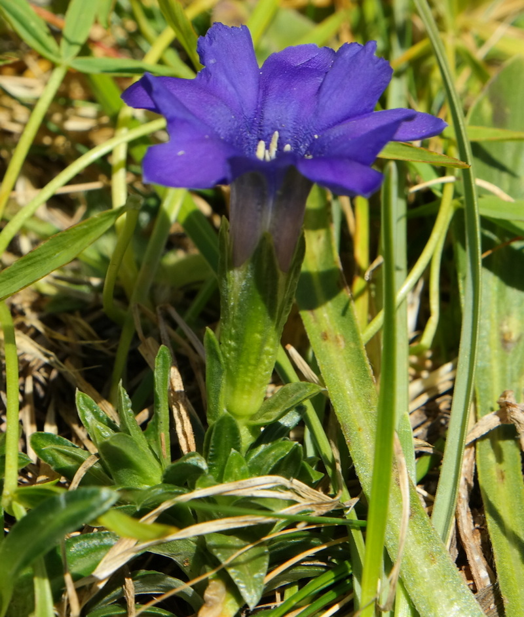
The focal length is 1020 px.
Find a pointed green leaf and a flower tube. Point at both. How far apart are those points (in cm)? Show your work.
Pointed green leaf: pixel (161, 409), depth ≈ 8.5 cm
Flower tube: pixel (270, 164), depth ≈ 7.5 cm
Gap across the image ≈ 2.1 cm
Depth gap = 8.5 - 7.5 = 1.0 cm
Distance = √(gap across the image² + depth gap²) = √(2.1² + 1.0²) = 2.3 cm
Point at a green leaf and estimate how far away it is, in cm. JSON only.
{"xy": [148, 588], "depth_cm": 8.4}
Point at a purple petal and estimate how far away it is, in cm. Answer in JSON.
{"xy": [291, 92], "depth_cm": 8.7}
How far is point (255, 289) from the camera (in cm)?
7.9
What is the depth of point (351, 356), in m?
0.097
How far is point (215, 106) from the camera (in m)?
0.082
